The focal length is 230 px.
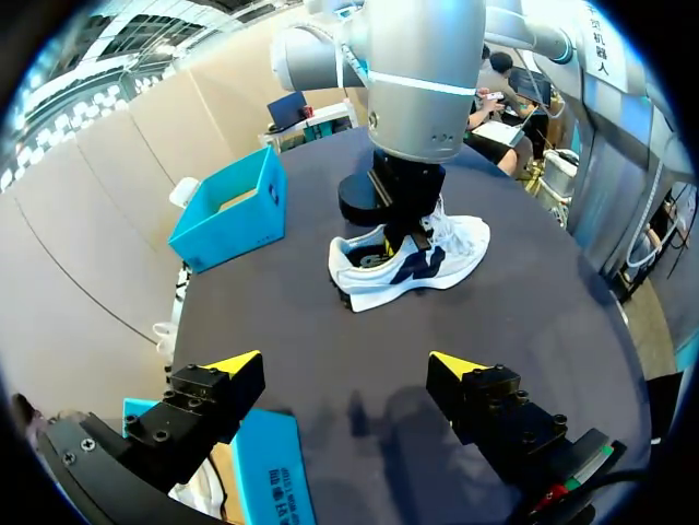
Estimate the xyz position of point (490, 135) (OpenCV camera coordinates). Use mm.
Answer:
(848, -783, 998)

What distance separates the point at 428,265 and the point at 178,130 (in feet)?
9.329

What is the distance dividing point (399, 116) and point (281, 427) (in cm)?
37.2

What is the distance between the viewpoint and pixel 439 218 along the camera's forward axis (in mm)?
303

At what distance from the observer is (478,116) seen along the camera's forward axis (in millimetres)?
1047

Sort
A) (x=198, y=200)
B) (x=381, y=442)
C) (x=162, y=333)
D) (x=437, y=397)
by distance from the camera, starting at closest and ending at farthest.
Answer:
1. (x=437, y=397)
2. (x=381, y=442)
3. (x=198, y=200)
4. (x=162, y=333)

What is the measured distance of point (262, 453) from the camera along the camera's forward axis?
0.184 meters

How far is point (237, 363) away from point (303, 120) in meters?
1.945

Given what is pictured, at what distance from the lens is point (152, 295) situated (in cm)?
135.6

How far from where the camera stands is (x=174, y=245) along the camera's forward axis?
0.484m

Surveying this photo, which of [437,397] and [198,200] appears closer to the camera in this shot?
[437,397]

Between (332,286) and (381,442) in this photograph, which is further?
(332,286)

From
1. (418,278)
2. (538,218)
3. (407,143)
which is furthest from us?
(538,218)

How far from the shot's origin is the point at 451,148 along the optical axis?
0.174 metres

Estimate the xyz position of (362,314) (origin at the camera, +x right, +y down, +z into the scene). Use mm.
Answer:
(25, 77, 378)

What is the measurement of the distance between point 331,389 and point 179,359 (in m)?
0.388

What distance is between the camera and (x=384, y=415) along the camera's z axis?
269mm

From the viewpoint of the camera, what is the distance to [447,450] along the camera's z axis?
0.696 feet

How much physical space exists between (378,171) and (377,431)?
335 mm

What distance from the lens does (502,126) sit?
103.7 cm

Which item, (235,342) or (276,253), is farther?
(276,253)

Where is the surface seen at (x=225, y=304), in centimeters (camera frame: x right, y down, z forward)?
(-27.9, 8.4, 47.5)

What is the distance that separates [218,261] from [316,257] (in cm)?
29.8
